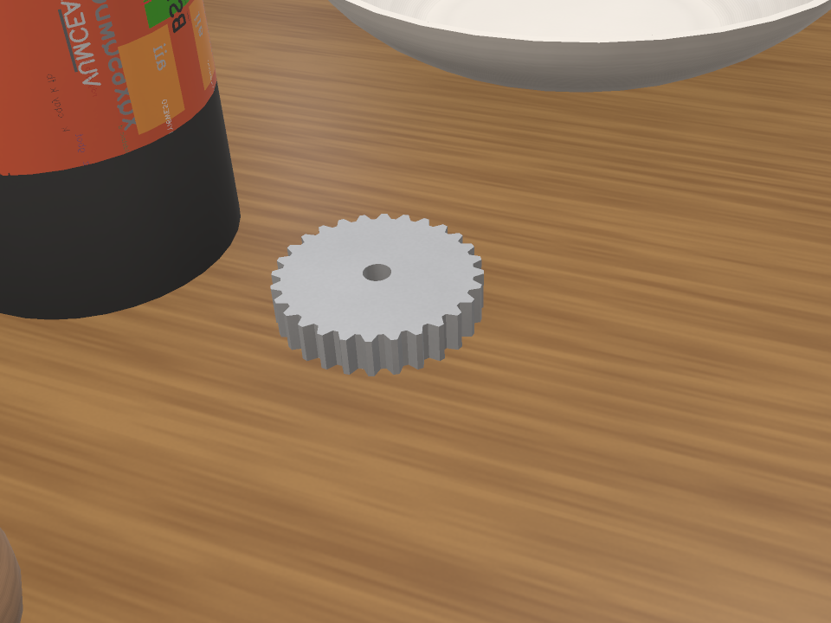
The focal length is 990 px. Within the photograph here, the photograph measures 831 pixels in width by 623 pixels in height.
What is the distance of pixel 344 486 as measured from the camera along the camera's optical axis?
0.634 ft

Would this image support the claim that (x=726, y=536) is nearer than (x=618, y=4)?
Yes

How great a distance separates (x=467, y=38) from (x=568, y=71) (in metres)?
0.03

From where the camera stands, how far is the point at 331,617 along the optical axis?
0.17 m

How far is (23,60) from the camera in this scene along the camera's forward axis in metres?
0.20

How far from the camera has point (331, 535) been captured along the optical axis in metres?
0.18

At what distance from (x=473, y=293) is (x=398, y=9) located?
16.8 cm

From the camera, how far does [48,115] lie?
0.21m

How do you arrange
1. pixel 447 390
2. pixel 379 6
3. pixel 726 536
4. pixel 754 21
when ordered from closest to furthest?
1. pixel 726 536
2. pixel 447 390
3. pixel 754 21
4. pixel 379 6

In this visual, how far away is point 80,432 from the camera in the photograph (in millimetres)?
208

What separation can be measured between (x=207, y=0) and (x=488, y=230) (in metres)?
0.20

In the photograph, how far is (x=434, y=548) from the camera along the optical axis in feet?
0.59

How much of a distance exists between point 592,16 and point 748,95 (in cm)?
7.0

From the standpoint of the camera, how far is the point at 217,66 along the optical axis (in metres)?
0.34

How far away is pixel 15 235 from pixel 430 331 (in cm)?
9.6

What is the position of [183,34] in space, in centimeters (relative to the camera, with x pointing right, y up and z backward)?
(-5.1, 6.2, -22.1)

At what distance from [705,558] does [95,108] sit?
0.495 feet

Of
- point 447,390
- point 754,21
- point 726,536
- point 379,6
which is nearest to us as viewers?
point 726,536

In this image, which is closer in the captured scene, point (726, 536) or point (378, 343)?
point (726, 536)

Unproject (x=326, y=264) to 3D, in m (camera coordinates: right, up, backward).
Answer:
(-0.021, 0.011, -0.234)

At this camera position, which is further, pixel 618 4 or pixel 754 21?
pixel 618 4

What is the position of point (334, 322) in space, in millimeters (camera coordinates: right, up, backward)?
(-18, -2, -217)

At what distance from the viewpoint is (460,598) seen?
0.17 metres
